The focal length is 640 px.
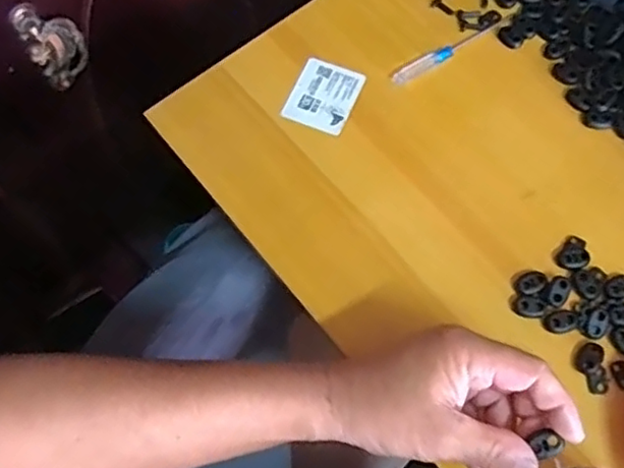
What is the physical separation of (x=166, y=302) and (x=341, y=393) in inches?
8.20

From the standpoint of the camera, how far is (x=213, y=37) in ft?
1.979

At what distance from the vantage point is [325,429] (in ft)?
1.155

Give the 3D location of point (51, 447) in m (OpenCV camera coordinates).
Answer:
(-0.138, 0.113, 0.339)

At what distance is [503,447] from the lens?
1.135 feet

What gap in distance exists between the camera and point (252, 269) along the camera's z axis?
50.9 cm

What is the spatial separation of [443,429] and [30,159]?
0.425m

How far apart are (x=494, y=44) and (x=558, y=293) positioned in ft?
0.691

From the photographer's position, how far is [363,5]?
530 mm

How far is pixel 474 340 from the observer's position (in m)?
0.355

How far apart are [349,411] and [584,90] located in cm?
31.4

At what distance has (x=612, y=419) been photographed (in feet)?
1.327

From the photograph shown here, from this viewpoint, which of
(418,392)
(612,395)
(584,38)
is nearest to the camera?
(418,392)

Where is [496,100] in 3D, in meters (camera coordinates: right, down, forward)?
(0.143, -0.104, 0.497)

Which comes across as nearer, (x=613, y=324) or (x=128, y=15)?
(x=613, y=324)

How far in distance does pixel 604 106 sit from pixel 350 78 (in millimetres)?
192

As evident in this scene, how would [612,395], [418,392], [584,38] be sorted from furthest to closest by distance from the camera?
[584,38], [612,395], [418,392]

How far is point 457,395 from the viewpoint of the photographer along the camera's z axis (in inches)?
13.80

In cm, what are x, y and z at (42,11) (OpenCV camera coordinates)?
(-19.2, -15.9, 45.6)

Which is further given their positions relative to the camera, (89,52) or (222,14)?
(222,14)

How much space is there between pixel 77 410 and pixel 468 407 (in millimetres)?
227

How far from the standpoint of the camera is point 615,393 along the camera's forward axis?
0.411 m

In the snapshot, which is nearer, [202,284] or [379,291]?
[379,291]
